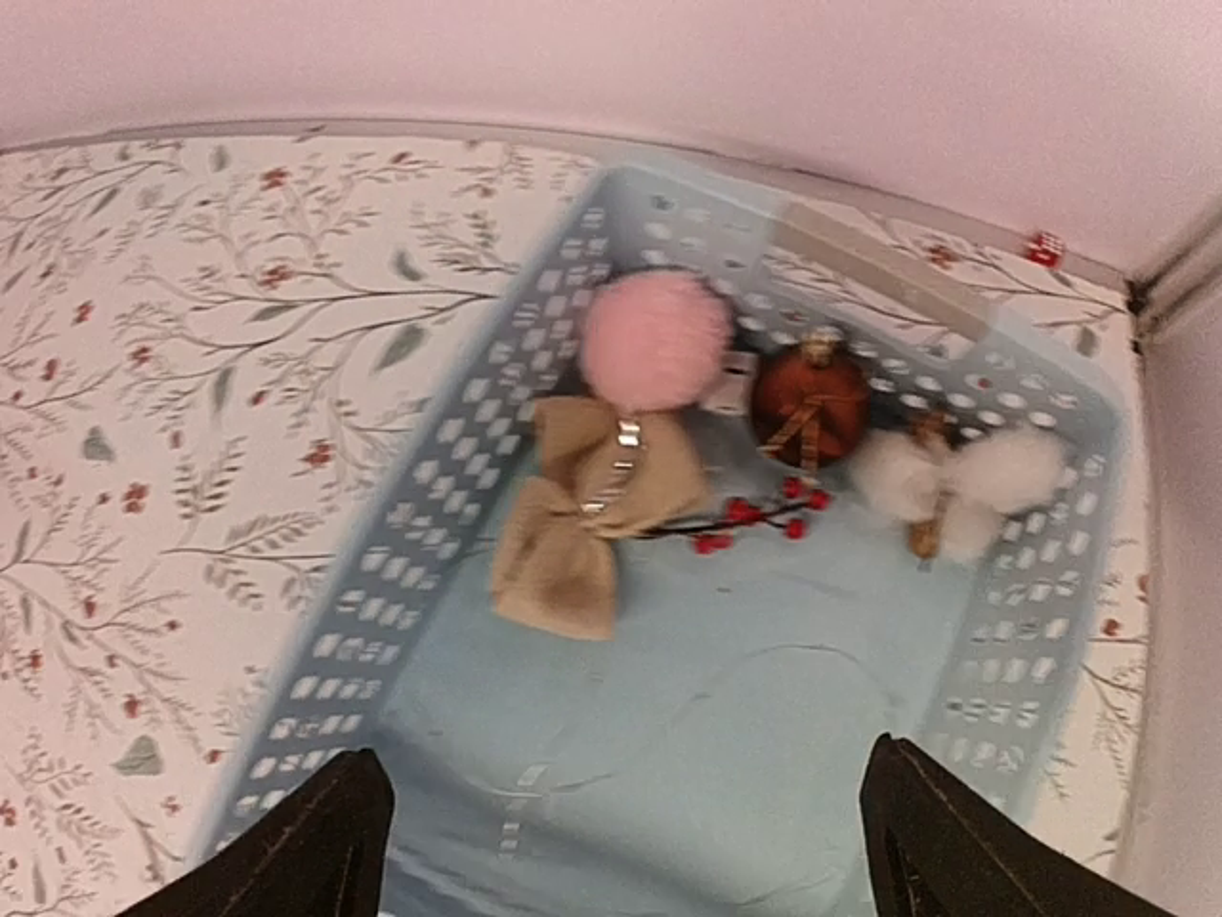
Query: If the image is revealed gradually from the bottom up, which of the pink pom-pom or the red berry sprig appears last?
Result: The pink pom-pom.
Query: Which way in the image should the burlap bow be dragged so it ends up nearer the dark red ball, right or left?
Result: Right.
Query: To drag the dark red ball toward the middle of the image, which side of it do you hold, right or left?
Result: Left.
